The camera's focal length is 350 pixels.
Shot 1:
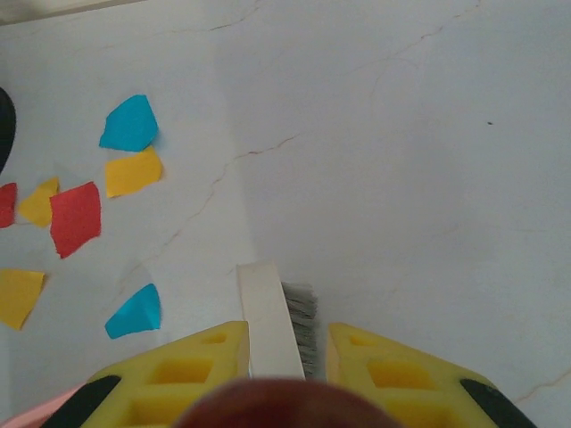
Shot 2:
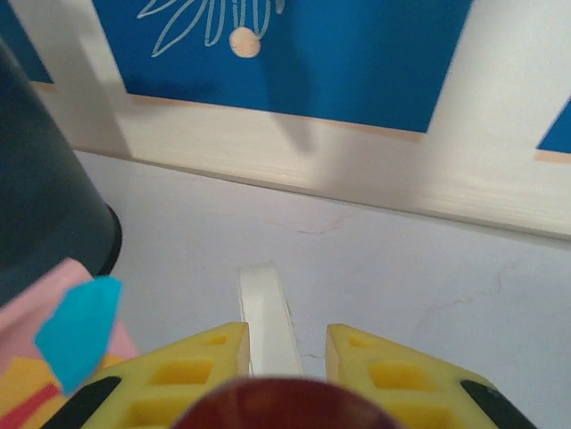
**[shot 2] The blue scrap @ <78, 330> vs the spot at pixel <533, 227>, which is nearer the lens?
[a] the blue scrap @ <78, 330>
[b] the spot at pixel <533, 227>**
a

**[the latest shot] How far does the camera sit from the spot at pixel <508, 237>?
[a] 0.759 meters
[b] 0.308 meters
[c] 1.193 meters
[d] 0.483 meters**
d

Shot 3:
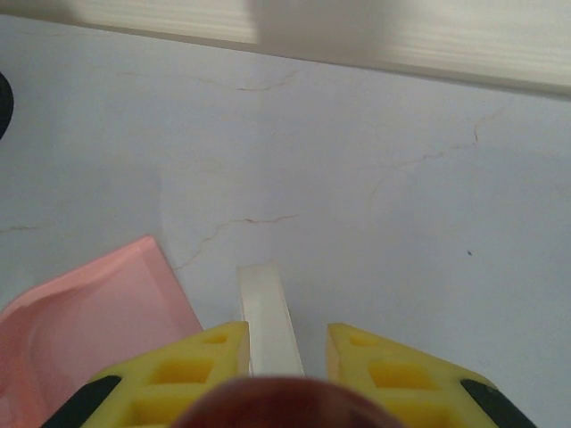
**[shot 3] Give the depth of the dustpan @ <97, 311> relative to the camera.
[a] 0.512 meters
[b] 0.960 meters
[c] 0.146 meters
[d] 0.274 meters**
d

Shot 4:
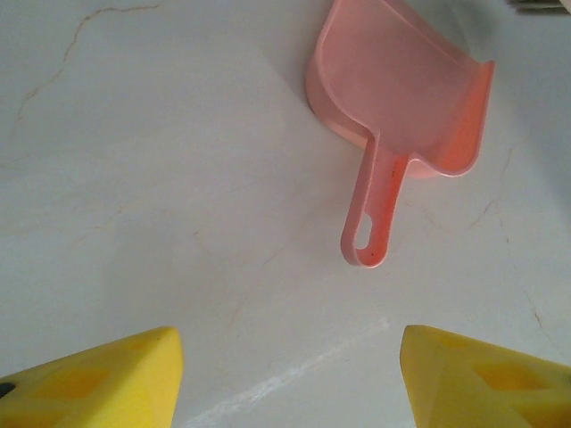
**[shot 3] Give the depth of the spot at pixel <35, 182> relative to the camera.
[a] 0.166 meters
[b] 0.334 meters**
b

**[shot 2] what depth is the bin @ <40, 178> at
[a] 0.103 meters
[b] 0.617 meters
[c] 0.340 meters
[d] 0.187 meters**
c

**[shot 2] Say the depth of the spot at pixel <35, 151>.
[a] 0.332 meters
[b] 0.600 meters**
a

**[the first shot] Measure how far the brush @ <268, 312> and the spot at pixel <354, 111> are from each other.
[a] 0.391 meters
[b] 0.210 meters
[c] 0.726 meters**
b

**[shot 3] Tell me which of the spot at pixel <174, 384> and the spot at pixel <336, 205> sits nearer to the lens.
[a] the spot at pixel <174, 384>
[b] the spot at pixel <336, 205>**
a

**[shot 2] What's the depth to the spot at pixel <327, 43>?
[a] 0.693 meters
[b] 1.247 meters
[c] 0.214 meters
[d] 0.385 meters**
d

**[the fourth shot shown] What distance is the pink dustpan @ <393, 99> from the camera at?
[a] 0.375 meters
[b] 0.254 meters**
b

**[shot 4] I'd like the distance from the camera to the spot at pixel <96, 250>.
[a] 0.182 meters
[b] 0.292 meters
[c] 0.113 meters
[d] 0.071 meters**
a

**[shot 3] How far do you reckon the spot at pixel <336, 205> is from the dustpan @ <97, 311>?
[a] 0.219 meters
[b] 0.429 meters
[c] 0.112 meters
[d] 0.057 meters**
a

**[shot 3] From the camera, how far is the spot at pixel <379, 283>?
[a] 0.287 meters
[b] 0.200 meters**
a

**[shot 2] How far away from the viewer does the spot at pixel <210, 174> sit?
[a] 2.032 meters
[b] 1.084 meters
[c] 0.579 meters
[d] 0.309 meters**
c

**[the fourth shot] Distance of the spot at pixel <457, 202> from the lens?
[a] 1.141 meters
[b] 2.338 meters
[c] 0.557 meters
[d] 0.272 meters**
d

